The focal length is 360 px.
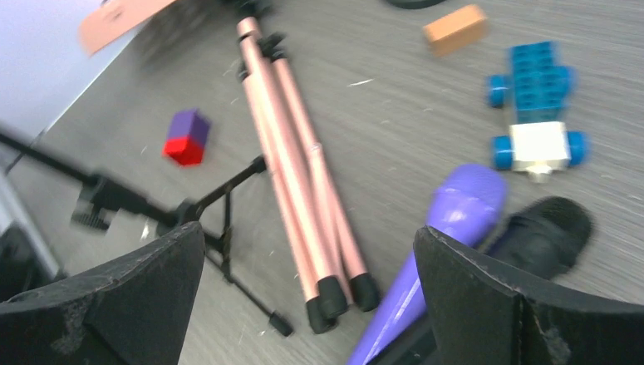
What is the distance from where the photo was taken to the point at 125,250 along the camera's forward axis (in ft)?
1.321

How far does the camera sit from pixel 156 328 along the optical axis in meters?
0.103

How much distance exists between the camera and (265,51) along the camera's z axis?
1.346 ft

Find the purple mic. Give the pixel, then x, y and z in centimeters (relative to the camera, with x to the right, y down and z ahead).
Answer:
(458, 211), at (9.7, 2.1, 25.8)

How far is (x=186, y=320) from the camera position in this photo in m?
0.129

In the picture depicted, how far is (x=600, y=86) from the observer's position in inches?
12.18

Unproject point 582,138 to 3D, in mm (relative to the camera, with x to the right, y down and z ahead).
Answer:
(194, -33, 269)

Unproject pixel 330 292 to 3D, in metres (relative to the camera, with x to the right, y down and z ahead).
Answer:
(0.006, 0.077, 0.251)

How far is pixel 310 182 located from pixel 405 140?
0.105 meters

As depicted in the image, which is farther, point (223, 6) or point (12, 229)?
point (223, 6)

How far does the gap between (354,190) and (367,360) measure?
15.1cm

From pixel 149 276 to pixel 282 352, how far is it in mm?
227

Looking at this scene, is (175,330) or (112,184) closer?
(175,330)

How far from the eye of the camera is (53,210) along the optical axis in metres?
0.479

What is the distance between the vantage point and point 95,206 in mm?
217

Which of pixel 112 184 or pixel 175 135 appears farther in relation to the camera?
pixel 175 135

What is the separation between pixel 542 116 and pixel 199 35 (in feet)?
1.586

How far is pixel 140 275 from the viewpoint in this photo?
0.307 feet
